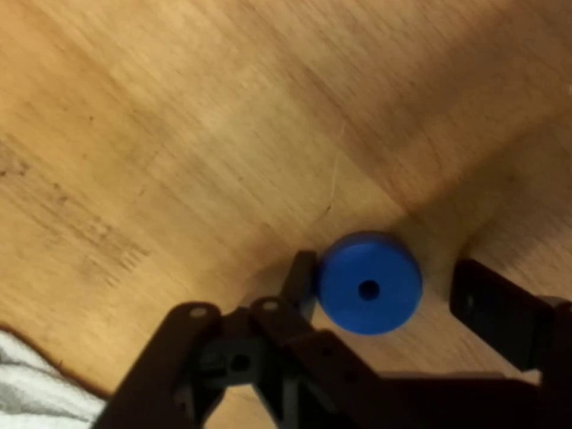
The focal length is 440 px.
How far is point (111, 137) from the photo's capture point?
0.513 ft

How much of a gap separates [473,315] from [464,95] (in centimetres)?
7.7

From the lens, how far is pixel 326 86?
5.66 inches

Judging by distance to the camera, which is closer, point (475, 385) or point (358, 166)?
point (475, 385)

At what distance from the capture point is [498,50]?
0.443ft

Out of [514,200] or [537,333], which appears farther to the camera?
[514,200]

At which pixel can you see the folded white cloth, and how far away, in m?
(6, 391), 0.181 m

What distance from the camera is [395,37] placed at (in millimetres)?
137

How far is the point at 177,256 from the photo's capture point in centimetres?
16.7

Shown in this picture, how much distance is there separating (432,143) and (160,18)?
0.321ft

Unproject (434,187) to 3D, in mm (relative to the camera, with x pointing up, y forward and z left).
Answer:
(9, 150, -52)

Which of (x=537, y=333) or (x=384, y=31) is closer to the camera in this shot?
(x=537, y=333)

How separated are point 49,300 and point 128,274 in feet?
0.118

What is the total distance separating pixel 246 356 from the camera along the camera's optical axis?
0.115 metres

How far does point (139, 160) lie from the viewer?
158 millimetres

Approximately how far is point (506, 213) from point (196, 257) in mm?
113

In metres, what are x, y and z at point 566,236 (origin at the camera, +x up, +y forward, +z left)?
(-0.008, 0.149, -0.098)

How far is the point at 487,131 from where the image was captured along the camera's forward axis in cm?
14.2
